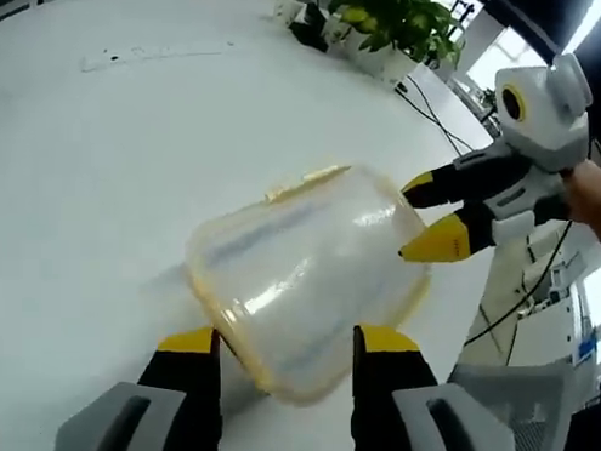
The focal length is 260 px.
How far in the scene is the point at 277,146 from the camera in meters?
0.28

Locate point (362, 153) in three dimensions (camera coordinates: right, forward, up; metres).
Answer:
(0.090, 0.353, 0.103)

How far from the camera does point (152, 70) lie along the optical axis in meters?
0.25

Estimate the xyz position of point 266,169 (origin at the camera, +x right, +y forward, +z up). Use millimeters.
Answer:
(-35, 256, 57)

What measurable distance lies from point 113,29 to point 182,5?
0.24 meters

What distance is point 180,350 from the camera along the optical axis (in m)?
0.08

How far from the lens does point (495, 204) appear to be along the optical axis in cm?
13.3

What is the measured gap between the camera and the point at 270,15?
55.5 cm

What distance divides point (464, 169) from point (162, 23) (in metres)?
0.55

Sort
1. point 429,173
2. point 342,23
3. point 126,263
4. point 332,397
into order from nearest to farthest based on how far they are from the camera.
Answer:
1. point 126,263
2. point 332,397
3. point 429,173
4. point 342,23

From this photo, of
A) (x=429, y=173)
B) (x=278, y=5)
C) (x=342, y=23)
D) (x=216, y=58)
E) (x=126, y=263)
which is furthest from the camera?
(x=342, y=23)

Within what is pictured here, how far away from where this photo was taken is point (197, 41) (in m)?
0.33

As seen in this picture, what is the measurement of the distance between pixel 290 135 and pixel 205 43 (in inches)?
10.00

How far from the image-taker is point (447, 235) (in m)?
0.14

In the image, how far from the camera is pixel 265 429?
0.465 ft

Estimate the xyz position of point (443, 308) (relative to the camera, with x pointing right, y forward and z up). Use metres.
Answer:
(0.184, 0.282, -0.109)

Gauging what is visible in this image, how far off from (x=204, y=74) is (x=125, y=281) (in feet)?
0.94

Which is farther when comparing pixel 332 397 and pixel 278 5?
pixel 278 5

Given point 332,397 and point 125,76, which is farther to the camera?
point 125,76

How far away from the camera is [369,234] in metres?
0.17

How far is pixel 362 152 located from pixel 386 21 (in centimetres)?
38.0

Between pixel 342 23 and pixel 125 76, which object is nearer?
pixel 125 76

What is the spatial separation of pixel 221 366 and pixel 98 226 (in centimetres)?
14.0
